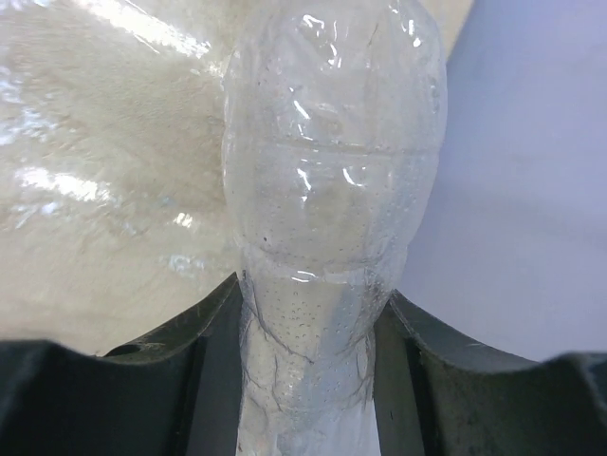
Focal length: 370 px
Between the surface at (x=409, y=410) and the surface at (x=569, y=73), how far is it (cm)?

About 19.5 cm

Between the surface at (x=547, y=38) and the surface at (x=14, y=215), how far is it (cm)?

About 29.3 cm

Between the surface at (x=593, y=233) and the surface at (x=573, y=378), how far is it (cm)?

About 16.1 cm

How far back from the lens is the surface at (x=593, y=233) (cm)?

About 16.0 cm

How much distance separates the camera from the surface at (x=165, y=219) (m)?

About 0.208 m

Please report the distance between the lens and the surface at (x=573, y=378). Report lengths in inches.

About 1.3 in

